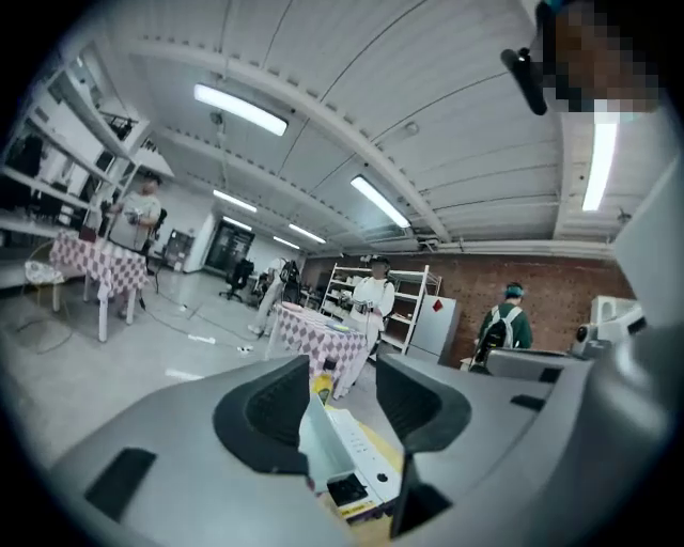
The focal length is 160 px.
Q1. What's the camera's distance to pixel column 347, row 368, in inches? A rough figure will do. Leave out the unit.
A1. 54

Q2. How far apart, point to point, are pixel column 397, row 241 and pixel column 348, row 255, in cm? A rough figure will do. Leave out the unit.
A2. 183

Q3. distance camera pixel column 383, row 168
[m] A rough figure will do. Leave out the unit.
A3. 1.69

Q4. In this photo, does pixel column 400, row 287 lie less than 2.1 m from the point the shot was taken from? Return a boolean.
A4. False

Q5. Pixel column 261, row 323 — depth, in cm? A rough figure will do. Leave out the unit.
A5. 227

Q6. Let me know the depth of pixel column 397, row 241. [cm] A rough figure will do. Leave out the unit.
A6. 321

